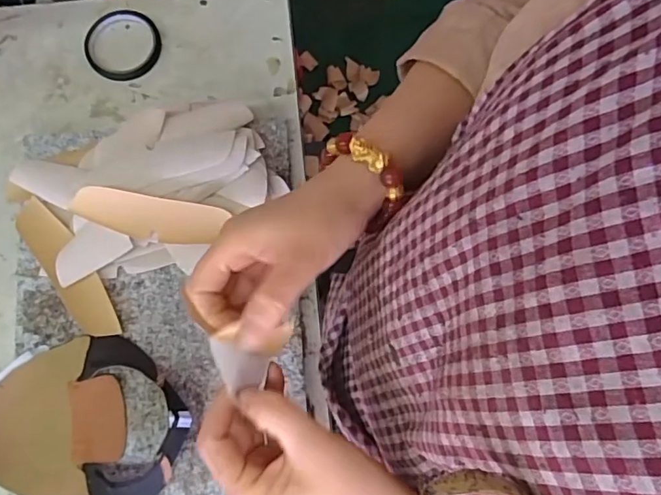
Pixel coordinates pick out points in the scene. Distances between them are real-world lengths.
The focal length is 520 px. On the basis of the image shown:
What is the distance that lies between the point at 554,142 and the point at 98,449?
477mm

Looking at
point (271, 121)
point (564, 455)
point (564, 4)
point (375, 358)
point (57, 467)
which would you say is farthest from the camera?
point (271, 121)

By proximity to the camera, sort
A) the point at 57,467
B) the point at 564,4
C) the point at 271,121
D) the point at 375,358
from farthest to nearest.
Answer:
the point at 271,121 → the point at 57,467 → the point at 375,358 → the point at 564,4

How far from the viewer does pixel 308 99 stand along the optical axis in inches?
54.96

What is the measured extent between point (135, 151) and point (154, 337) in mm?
194

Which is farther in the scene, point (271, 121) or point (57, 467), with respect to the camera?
point (271, 121)

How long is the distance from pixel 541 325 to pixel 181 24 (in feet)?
1.99

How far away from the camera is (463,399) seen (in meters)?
0.21

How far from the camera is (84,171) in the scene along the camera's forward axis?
1.731ft

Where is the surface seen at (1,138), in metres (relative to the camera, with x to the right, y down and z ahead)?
(-0.394, -0.129, 0.583)

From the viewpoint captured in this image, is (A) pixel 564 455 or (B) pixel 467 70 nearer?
(A) pixel 564 455

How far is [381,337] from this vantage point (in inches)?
11.42

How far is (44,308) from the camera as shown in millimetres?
512

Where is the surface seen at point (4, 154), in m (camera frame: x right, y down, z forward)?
(-0.388, -0.110, 0.579)

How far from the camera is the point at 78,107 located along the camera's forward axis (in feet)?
1.96

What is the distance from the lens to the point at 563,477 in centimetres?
17.2

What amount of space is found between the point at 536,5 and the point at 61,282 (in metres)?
0.47

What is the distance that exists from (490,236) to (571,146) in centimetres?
4.0

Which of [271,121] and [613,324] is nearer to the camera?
[613,324]

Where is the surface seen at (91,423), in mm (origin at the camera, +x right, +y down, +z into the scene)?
(-238, 175, 478)

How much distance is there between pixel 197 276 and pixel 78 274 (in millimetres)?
288

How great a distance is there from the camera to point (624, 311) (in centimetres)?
17.0

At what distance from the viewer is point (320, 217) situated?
0.28m
